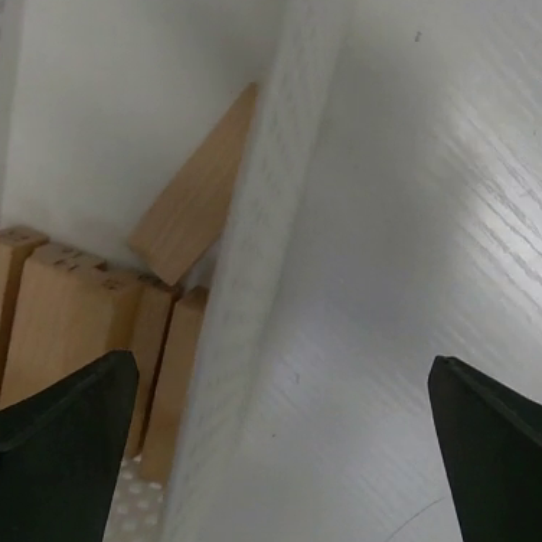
> Suppose the image is mirrored across its vertical midline. Is the block at <0, 252> then right or left of centre?
right
> If one arm comes in from the left edge of the photo and another from the right, which arm is nearer to the white perforated bin at <33, 80>, right or left?
left
